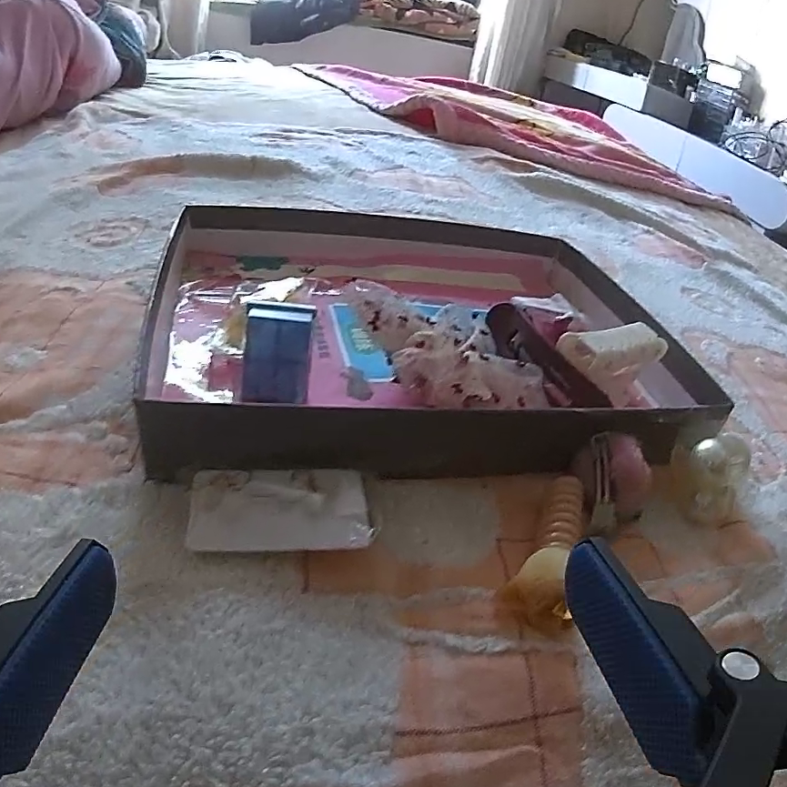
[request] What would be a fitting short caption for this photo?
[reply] Shallow box of small items on a bed
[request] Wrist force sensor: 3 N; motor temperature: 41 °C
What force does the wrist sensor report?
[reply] The wrist force sensor reports 3 N.
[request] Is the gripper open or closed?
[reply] Open
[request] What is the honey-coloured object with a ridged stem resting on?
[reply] A fuzzy, patterned blanket
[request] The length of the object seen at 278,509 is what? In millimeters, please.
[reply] 65
